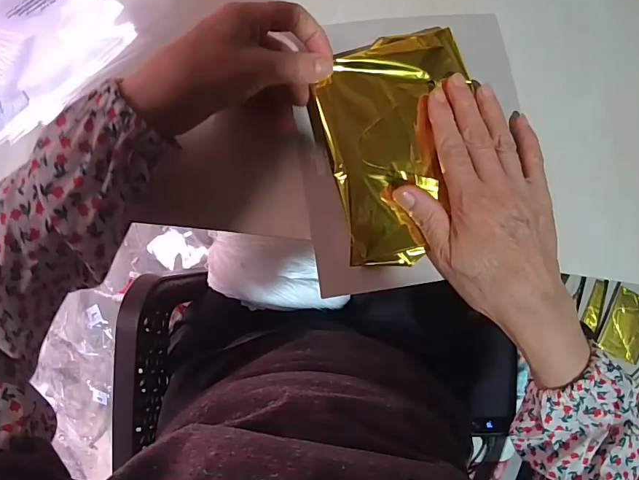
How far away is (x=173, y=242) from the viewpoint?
1.106 metres

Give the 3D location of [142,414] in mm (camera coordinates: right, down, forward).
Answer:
(-202, 194, 451)

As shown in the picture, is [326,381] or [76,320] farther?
[76,320]

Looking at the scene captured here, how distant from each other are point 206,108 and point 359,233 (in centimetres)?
12.2

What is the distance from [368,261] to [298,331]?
19.9 cm

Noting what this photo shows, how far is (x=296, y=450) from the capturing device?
0.885ft

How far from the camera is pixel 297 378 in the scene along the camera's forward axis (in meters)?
0.375

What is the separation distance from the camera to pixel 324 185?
0.301 metres

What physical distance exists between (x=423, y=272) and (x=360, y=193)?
0.069m

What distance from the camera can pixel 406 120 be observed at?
0.291 metres

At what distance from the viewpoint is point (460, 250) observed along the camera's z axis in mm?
267

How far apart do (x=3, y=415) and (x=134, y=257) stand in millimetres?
988

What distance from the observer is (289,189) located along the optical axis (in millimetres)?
301

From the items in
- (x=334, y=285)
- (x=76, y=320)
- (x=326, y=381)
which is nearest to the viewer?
(x=334, y=285)

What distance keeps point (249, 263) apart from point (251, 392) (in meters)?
0.156

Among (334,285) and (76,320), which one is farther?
(76,320)

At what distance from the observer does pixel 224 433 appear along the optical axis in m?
0.280

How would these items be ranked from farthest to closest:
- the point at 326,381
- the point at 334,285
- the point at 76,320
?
1. the point at 76,320
2. the point at 326,381
3. the point at 334,285

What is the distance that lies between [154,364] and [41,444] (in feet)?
0.906

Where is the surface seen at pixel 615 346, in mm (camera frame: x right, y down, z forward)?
(606, 205, 750)

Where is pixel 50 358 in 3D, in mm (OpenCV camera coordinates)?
(-829, 349, 1163)

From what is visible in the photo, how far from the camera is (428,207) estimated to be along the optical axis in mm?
273
